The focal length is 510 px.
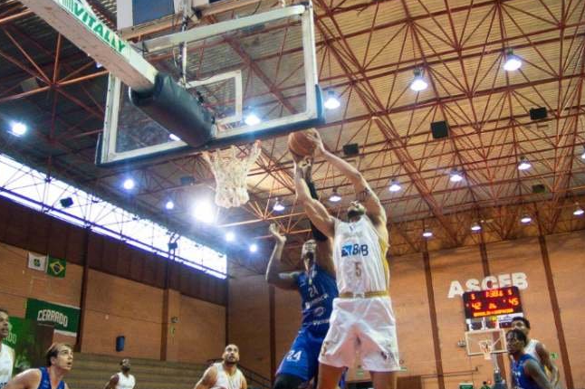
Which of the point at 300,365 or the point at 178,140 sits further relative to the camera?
the point at 178,140

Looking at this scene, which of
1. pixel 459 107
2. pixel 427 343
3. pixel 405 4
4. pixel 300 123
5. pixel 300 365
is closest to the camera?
pixel 300 365

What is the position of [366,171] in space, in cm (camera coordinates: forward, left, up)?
(2407, -357, 105)

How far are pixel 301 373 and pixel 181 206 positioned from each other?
2395cm

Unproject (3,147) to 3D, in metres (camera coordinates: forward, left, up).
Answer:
(22.82, 11.18, 1.71)

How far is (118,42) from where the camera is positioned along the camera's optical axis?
5.16m

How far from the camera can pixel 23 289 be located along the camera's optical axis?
22733mm

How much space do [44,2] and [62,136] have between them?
1732 centimetres

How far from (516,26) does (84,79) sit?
522 inches

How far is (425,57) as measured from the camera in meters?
17.1

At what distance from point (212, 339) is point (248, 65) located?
19598 millimetres

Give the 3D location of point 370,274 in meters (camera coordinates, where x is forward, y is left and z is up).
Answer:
(4.08, -0.65, -0.66)

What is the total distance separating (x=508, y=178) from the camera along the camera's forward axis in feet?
83.3

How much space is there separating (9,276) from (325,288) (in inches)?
822

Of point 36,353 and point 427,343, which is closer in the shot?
point 36,353

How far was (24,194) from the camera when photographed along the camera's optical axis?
78.6ft

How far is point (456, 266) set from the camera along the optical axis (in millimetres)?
29108

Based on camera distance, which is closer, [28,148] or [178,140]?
[178,140]

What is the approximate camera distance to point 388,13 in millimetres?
15808

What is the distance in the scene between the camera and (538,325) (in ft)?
83.7

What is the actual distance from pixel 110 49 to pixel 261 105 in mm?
14791

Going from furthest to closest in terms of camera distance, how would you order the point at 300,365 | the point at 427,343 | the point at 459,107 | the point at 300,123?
the point at 427,343
the point at 459,107
the point at 300,123
the point at 300,365

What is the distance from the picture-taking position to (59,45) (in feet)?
53.0
